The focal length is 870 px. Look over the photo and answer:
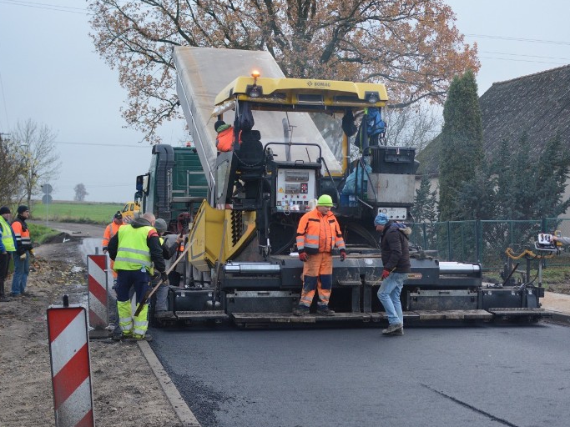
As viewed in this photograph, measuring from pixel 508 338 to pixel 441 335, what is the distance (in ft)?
2.84

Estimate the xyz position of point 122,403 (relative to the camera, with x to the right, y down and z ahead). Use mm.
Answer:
(-1356, 1582, 7283)

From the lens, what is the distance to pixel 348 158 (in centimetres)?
1333

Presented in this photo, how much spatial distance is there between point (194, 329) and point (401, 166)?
144 inches

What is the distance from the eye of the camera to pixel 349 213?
1250 centimetres

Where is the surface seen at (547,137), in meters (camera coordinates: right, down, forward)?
(9.21, -2.67, 30.19)

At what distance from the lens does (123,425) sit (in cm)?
656

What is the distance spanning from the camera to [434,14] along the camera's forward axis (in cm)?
3034

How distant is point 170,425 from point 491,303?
7.31 metres

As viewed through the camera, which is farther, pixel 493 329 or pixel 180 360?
pixel 493 329

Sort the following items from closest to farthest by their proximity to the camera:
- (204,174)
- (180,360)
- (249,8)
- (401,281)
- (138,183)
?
(180,360) < (401,281) < (204,174) < (138,183) < (249,8)

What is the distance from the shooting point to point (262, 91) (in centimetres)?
1195

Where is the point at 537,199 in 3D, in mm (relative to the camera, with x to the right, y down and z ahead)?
(6719, -367, 22998)

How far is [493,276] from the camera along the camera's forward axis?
20882 mm

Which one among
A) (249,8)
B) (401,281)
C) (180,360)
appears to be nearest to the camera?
(180,360)

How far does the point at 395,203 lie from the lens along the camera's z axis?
39.6 ft

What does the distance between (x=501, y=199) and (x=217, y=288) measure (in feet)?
44.1

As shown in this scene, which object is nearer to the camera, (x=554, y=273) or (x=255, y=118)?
(x=255, y=118)

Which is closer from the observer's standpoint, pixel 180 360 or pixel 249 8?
pixel 180 360

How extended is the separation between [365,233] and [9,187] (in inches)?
642

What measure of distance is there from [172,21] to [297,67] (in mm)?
5069

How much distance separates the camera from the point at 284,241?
492 inches

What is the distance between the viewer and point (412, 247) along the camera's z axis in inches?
496
